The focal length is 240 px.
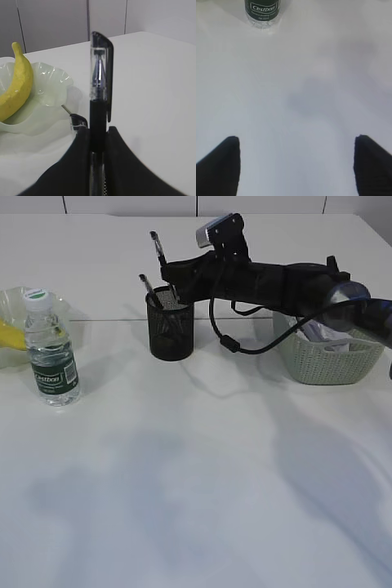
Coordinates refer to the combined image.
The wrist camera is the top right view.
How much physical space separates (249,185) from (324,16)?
32.1cm

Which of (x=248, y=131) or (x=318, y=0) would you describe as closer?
(x=248, y=131)

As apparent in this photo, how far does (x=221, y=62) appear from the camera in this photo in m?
0.397

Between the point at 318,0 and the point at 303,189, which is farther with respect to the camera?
the point at 318,0

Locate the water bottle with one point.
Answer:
(262,4)

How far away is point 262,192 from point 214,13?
0.311m

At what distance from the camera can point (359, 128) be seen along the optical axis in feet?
1.284

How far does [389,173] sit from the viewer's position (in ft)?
0.274

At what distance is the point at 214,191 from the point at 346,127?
0.321m

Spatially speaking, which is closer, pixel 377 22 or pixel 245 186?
pixel 245 186

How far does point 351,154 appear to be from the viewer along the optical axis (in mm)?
376

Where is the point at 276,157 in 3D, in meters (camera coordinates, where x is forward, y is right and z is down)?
(0.360, -0.026, 0.088)

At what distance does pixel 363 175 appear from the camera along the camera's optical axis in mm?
107

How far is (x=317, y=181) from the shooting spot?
35.7 centimetres

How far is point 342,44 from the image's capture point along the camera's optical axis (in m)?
0.439

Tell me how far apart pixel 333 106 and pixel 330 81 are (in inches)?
1.79

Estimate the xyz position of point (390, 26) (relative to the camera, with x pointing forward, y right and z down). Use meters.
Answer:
(0.466, 0.186, -0.139)

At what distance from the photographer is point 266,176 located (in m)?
0.350
